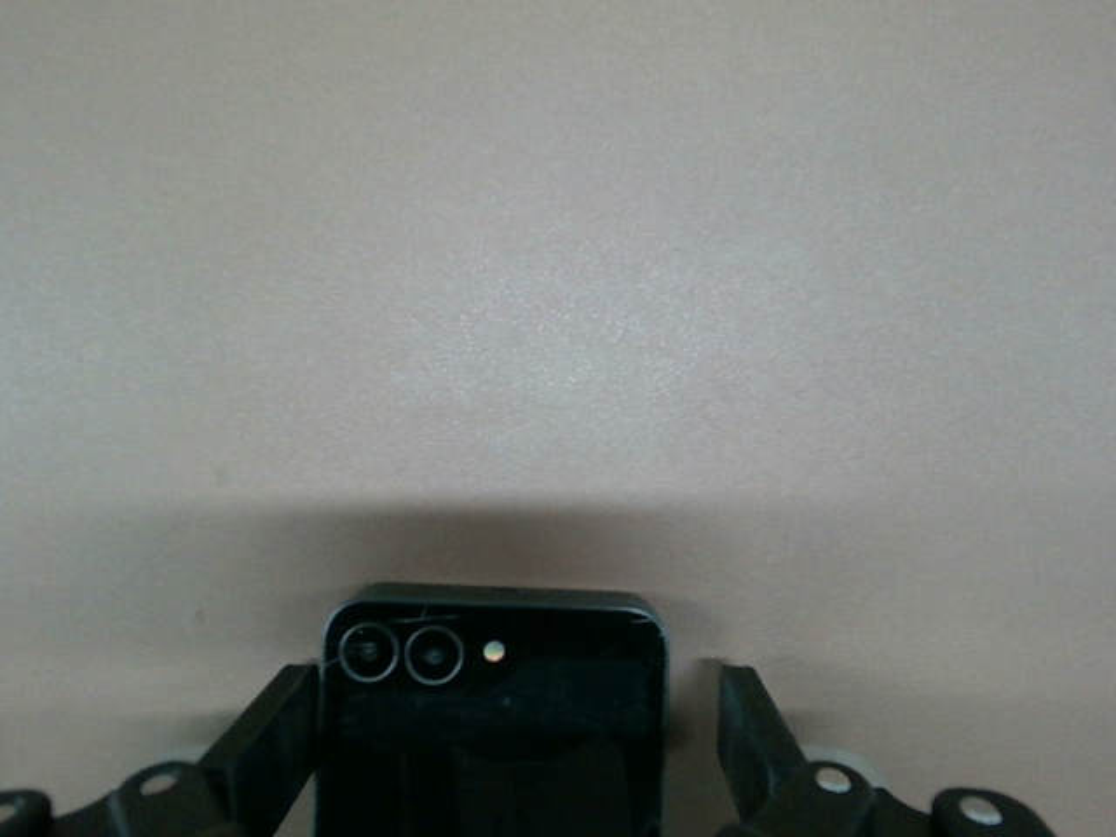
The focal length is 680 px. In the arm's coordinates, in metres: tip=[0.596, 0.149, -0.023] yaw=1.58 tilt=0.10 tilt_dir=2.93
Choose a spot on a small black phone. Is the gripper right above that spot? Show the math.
Small black phone: at (496, 715)
Going straight down, the gripper lands at: (521, 681)
Offset right in the image ≈ -0.003 m
Offset up in the image ≈ 0.004 m
Image right, in the arm's axes = (cos(yaw), sin(yaw)) = (cos(1.58), sin(1.58)) = (-0.009, 1.000)
Image up, in the arm's axes = (-sin(yaw), cos(yaw)) = (-1.000, -0.009)
Move = offset right · image right + offset up · image up = -0.003 · (-0.009, 1.000) + 0.004 · (-1.000, -0.009) = (-0.004, -0.003) m
Target = tip + move = (0.596, 0.149) + (-0.004, -0.003) = (0.592, 0.146) m
Distance to move = √((-0.004)² + (-0.003)²) = 0.005 m
Lined up (within 0.02 m)? 0.005 < 0.02, so yes
